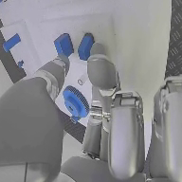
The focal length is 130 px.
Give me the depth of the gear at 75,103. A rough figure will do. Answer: 225 millimeters
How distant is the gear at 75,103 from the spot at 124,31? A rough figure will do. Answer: 143 millimeters
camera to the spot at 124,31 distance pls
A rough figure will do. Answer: 110 millimeters
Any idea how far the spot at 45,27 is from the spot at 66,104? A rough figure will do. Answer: 120 millimeters
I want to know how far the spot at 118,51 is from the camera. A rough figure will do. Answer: 126 millimeters
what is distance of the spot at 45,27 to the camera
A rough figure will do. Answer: 169 millimeters
